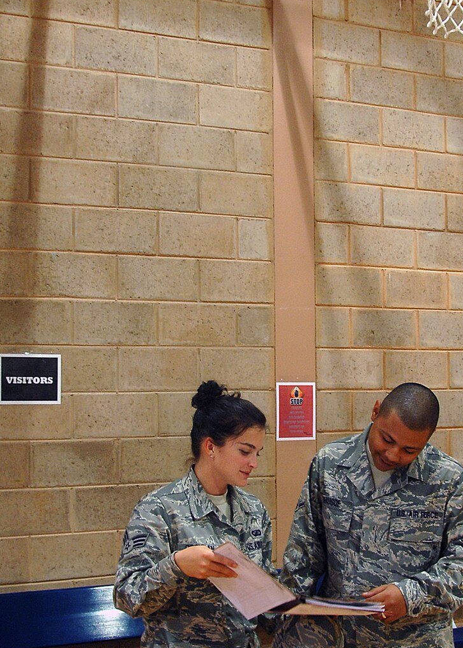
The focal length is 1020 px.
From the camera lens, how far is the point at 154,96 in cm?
473

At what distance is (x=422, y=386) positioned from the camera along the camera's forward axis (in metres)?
2.62

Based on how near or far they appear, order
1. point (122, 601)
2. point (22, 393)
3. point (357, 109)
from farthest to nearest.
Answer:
point (357, 109) > point (22, 393) > point (122, 601)

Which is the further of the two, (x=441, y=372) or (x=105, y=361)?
(x=441, y=372)

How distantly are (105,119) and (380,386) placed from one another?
1.87 metres

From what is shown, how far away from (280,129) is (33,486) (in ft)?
6.74

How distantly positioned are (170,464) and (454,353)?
1.73 m

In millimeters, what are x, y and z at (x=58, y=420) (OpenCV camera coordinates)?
(-745, 415, 4386)

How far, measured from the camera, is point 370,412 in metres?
5.18

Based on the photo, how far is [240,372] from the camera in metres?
4.78

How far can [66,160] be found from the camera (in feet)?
14.8

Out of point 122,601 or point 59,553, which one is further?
point 59,553

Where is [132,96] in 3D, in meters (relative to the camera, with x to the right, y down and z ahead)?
(-0.44, -1.00, 4.68)

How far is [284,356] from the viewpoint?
4.88m

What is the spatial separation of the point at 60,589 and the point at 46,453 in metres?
0.58

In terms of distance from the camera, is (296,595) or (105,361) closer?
(296,595)

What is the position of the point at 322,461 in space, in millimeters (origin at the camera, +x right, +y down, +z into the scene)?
(262, 395, 2898)

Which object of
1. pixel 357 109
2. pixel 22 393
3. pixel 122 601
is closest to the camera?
pixel 122 601

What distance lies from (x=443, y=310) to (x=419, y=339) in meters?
0.22

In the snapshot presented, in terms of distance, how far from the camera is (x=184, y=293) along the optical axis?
4.70m

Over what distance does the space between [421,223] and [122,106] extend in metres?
1.70

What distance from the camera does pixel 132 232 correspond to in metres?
4.61

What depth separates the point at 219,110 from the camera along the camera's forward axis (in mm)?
4866
